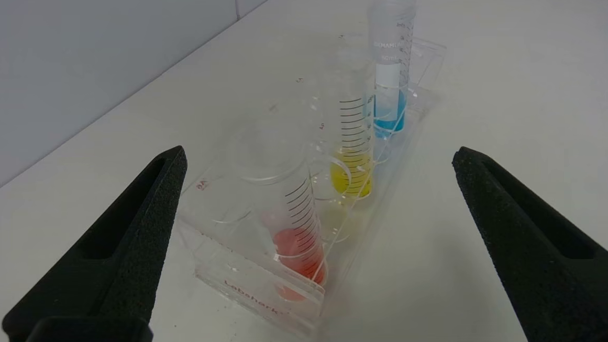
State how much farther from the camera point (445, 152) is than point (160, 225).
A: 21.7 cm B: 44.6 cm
A
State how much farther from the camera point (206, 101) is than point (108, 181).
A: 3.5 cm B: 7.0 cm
B
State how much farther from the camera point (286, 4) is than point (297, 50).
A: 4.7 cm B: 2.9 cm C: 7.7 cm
C
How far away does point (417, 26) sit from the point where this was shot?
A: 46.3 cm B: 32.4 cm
A
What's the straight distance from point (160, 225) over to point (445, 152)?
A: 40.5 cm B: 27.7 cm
B
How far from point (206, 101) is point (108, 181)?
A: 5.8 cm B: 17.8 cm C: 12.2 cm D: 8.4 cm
C
